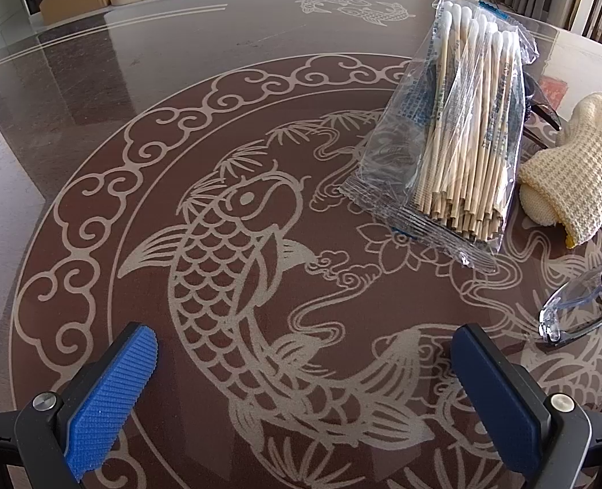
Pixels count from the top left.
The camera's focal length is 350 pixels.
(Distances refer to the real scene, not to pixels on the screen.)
Compute the norm of the vector from the spot at (594, 211) to the spot at (14, 353). 25.0 cm
The spot at (294, 168) is less than 30 cm from camera, true? Answer yes or no. yes
If I drew a straight line from the spot at (150, 263) to the spot at (490, 392), how long would it be? 12.8 cm
If you stretched a string from the spot at (432, 421) straight to the spot at (560, 335), how long would it be? 6.6 cm
The spot at (150, 263) closer than 7 cm to the lens? Answer yes or no. no
